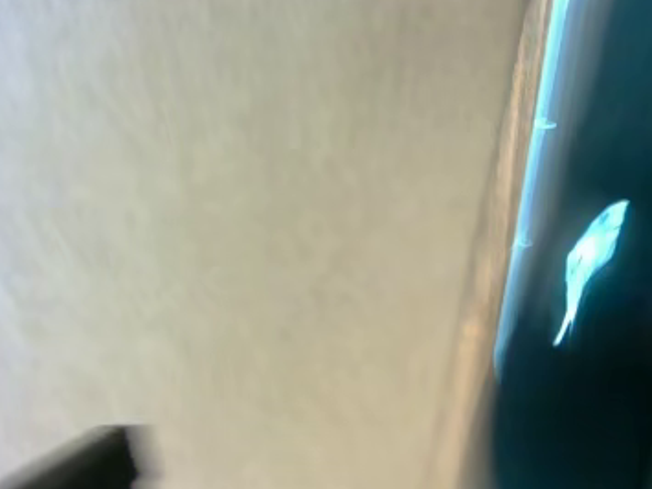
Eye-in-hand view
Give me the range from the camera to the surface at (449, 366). Somewhere near 56.0 cm.
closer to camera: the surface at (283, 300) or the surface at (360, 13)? The surface at (360, 13).
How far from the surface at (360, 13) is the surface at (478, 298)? About 27.2 cm apart.
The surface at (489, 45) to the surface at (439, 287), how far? 19.9 cm
